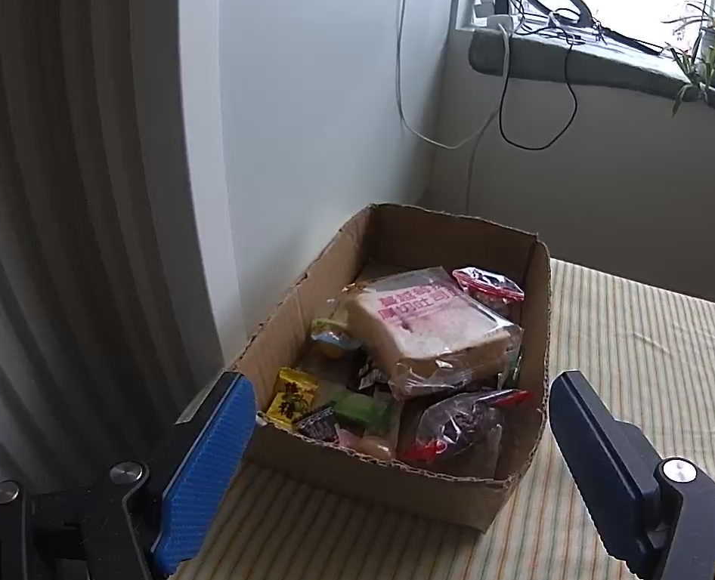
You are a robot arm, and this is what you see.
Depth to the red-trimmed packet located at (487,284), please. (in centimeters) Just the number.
33.4

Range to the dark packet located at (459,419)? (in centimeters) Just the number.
25.2

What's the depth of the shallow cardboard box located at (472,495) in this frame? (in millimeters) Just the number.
205

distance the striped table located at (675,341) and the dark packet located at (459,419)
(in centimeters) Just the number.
26.8

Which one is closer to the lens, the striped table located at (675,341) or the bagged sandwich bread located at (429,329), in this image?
bagged sandwich bread

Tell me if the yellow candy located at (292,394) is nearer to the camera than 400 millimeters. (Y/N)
Y.

